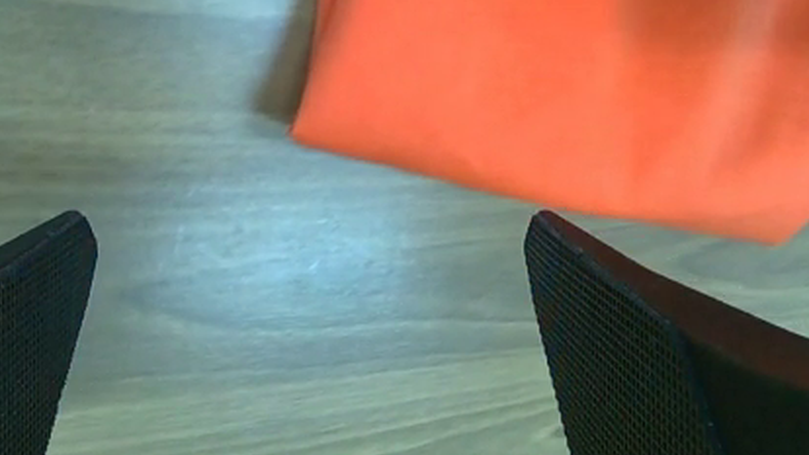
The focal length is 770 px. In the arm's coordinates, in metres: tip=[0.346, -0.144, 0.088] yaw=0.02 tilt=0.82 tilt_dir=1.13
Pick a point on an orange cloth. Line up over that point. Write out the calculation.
Orange cloth: pixel (563, 22)
Where the gripper would land: (204, 165)
Offset right in the picture ≈ 0.102 m
Offset up in the picture ≈ 0.038 m
Picture right, in the arm's axes = (cos(yaw), sin(yaw)) = (cos(0.02), sin(0.02)) = (1.000, 0.020)
Picture up, in the arm's axes = (-sin(yaw), cos(yaw)) = (-0.020, 1.000)
Move = offset right × picture right + offset up × picture up = 0.102 × (1.000, 0.020) + 0.038 × (-0.020, 1.000) = (0.101, 0.040) m
Goal = tip + move = (0.346, -0.144) + (0.101, 0.040) = (0.447, -0.104) m
Distance to move = √(0.101² + 0.040²) = 0.109 m
Lined up before moving (within 0.02 m)? 0.109 ≥ 0.02, so no
